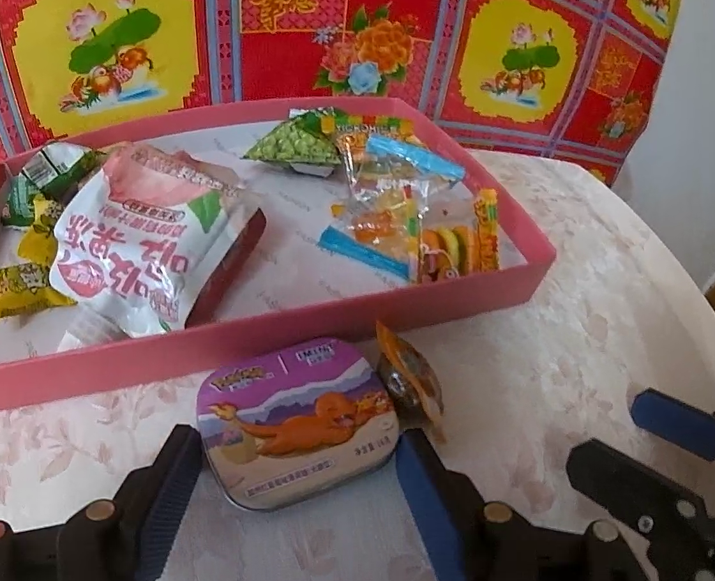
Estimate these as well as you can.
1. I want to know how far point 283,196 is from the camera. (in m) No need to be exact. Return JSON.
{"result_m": 0.21}
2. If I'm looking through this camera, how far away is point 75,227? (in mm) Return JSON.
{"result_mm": 119}
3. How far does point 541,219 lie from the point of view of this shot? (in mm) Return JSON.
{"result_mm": 244}
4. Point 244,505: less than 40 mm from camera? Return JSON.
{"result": false}
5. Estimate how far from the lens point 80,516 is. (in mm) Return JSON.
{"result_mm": 57}
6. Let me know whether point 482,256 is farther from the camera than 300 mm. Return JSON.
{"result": false}
